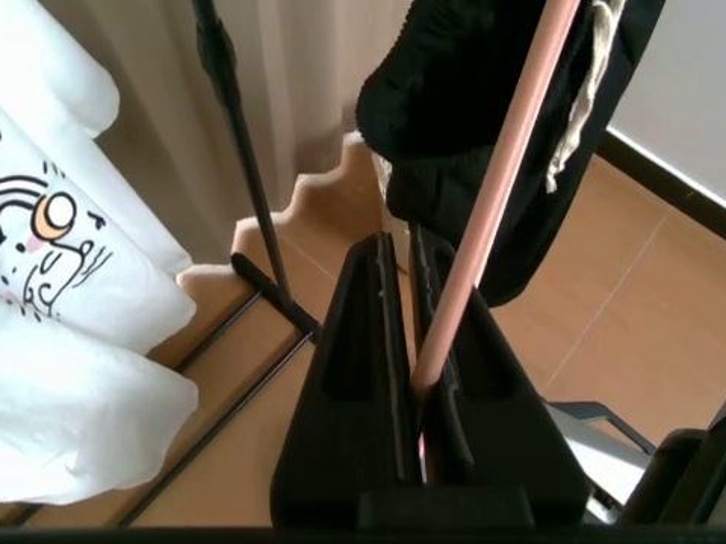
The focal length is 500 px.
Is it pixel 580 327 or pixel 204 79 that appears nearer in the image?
pixel 204 79

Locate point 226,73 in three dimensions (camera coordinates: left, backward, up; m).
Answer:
(0.136, -0.490, 0.198)

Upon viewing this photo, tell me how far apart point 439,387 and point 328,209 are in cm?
127.6

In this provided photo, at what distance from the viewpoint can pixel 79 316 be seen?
1.988ft

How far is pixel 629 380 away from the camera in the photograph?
3.894 ft

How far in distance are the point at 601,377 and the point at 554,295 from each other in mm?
227

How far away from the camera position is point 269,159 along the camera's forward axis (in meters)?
1.081

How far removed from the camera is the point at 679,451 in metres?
0.359

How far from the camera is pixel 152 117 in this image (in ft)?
2.339

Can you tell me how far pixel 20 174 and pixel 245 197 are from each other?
2.537ft

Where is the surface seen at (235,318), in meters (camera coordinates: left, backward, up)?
(0.309, -1.195, -0.112)

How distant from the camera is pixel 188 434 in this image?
1.091 metres

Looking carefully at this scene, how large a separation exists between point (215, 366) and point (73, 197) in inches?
28.28

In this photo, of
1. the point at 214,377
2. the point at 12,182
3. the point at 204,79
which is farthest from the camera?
the point at 214,377

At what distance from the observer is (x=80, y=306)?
59.9 centimetres

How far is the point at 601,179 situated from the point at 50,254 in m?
1.401

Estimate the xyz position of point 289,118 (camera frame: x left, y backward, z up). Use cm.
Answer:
(16.5, -111.1, 34.6)

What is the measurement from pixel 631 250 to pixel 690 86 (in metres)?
0.423

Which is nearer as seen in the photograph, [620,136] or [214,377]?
[214,377]

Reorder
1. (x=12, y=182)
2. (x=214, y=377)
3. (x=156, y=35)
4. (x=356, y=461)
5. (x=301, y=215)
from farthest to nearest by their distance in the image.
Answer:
(x=301, y=215)
(x=214, y=377)
(x=156, y=35)
(x=12, y=182)
(x=356, y=461)

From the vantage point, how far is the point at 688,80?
115.7cm

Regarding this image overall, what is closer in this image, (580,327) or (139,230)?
(139,230)

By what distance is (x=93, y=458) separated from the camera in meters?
0.502
